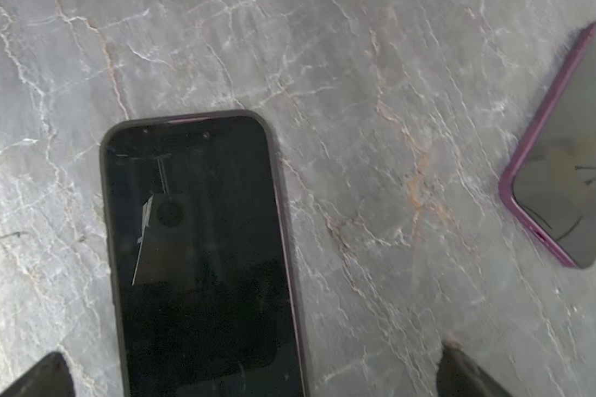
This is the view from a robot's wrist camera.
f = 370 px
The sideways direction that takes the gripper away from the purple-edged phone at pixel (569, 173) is left.
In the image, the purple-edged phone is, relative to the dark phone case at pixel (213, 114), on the right.
